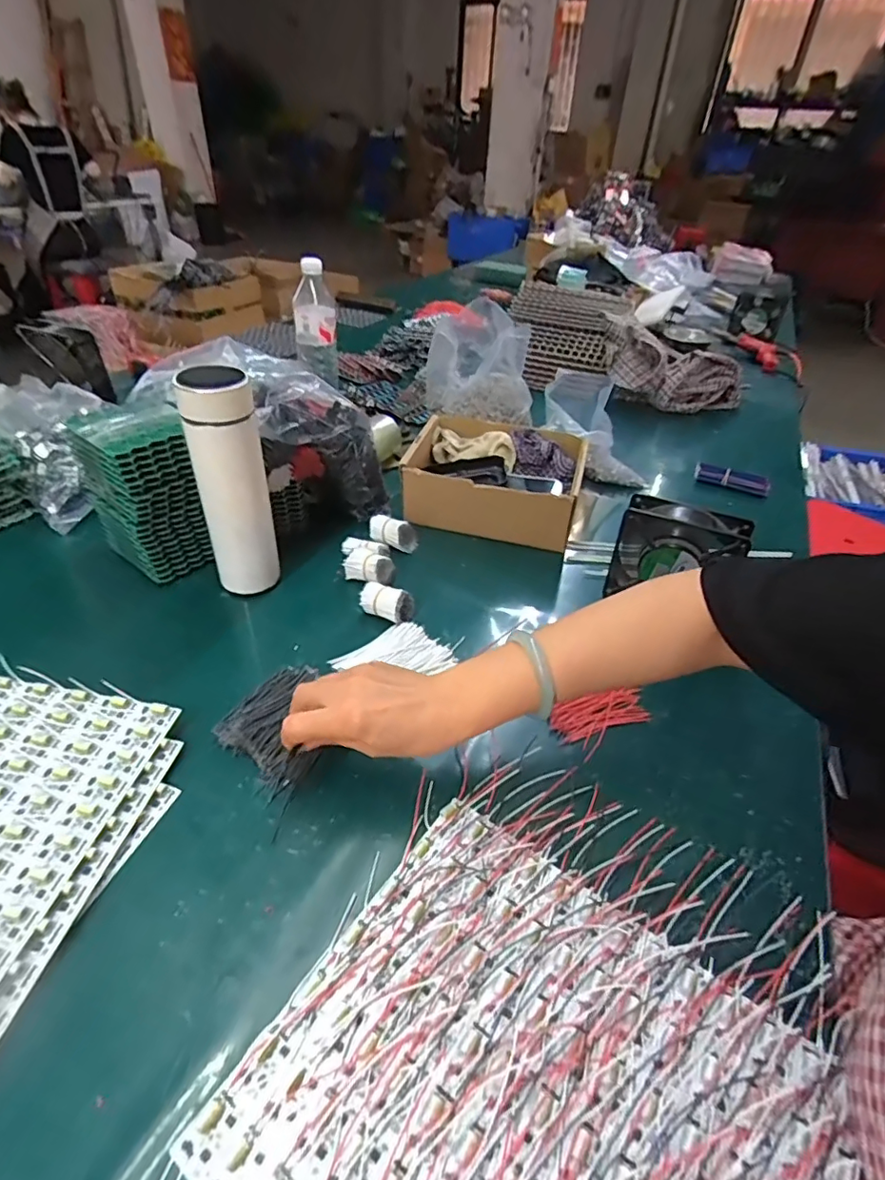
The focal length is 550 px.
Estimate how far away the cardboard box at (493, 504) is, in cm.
71.7
